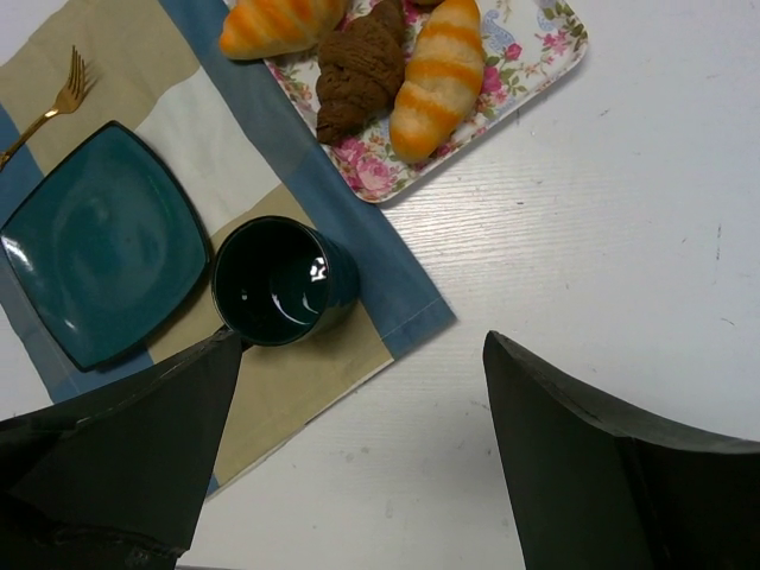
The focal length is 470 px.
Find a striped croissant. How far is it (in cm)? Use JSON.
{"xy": [263, 29], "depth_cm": 36.7}
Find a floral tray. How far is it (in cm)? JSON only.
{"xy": [534, 38], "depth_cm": 36.4}
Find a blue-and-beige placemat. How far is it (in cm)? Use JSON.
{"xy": [215, 115], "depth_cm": 41.7}
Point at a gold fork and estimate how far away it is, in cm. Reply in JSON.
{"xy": [73, 94], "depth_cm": 45.2}
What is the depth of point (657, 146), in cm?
34.7
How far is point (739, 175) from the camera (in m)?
0.34
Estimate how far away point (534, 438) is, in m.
0.10
